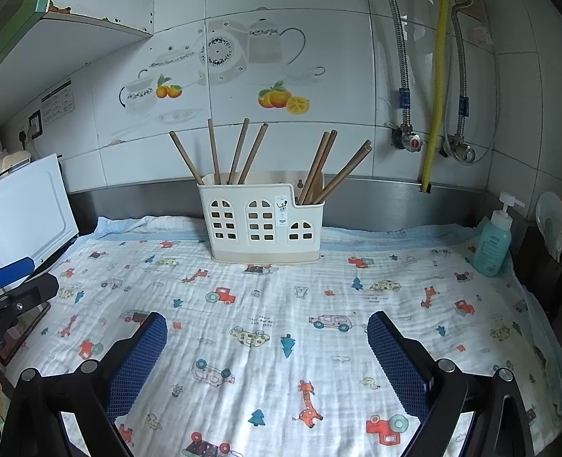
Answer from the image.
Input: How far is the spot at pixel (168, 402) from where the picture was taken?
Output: ~19.4 cm
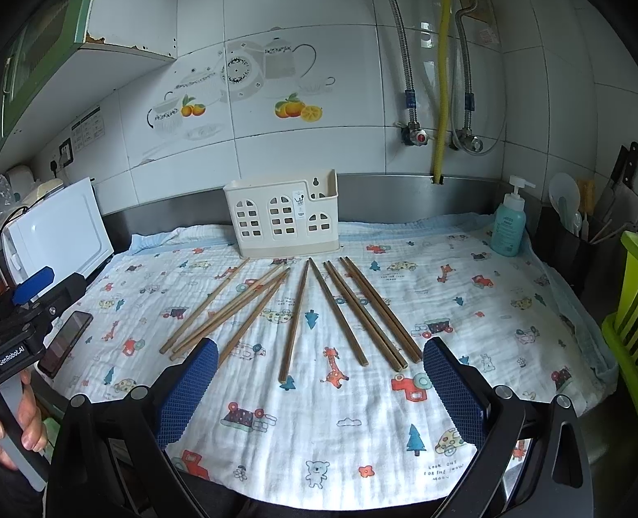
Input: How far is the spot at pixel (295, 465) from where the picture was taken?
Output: ~16.1 cm
